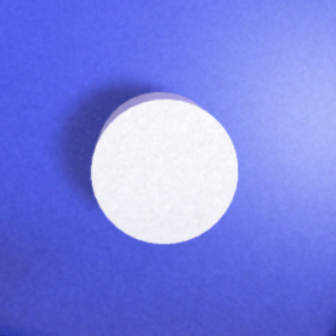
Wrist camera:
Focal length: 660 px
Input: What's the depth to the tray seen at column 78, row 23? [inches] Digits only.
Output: 9.7
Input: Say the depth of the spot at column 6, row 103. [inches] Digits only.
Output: 9.9
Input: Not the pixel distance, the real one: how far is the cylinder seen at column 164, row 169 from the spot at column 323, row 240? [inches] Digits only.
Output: 3.3
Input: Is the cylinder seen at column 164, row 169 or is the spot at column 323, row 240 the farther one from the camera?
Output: spot at column 323, row 240
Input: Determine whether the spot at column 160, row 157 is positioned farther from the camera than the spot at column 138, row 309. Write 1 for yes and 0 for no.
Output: 0
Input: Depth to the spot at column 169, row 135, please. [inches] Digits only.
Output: 8.7
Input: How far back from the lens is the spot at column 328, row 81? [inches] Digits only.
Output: 10.1
